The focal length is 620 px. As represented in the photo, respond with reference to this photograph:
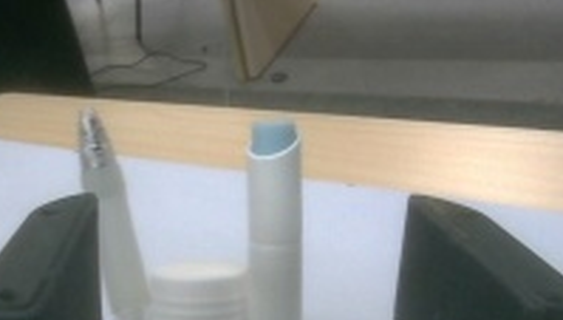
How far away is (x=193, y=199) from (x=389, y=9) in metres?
1.96

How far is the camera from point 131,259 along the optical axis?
16.2cm

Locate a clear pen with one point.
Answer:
[108,230]

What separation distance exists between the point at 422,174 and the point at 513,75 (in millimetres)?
1481

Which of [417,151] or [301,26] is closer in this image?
[417,151]

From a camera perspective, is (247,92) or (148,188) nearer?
(148,188)

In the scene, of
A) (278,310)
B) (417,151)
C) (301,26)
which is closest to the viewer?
(278,310)

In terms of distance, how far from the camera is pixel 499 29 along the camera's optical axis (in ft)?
6.46

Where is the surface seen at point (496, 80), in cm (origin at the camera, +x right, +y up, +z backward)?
(55.8, 20.6, -173.5)

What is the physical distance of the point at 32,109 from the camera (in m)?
0.53

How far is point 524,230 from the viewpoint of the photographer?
306 mm

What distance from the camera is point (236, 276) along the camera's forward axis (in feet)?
0.49

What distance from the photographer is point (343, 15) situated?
2.21 m

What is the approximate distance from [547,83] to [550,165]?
1.43 meters

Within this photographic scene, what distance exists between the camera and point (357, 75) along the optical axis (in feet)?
6.13

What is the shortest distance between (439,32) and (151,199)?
178.9cm

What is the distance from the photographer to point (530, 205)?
349 millimetres

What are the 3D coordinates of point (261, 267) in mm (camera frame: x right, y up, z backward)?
(-5, -25, -145)
